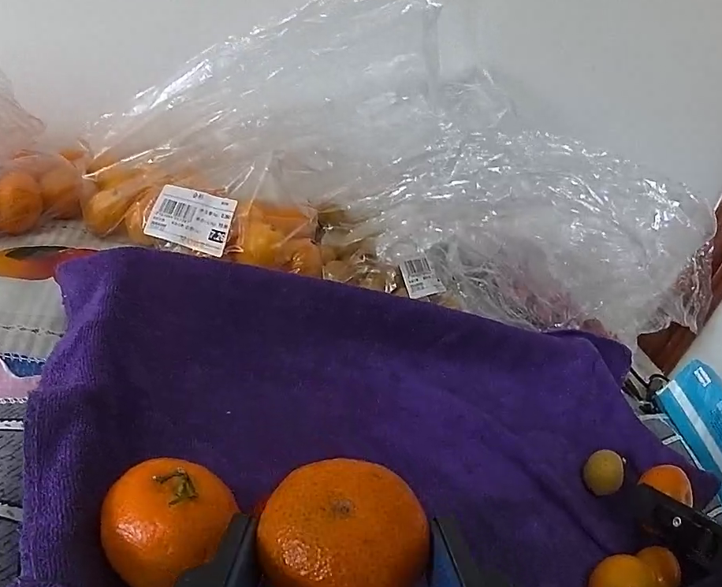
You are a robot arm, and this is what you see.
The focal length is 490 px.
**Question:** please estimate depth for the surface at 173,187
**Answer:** 29.2 centimetres, roughly.

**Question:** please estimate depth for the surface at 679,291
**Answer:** 45.1 centimetres, roughly.

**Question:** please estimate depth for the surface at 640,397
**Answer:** 40.8 centimetres, roughly.

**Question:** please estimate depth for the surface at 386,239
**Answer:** 31.5 centimetres, roughly.

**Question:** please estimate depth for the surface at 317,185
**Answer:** 32.7 centimetres, roughly.

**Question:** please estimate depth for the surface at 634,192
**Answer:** 26.4 centimetres, roughly.

